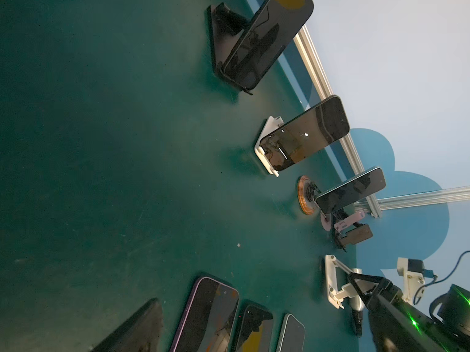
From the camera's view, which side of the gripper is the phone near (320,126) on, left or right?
Right.
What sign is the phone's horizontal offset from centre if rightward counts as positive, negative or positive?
Positive.
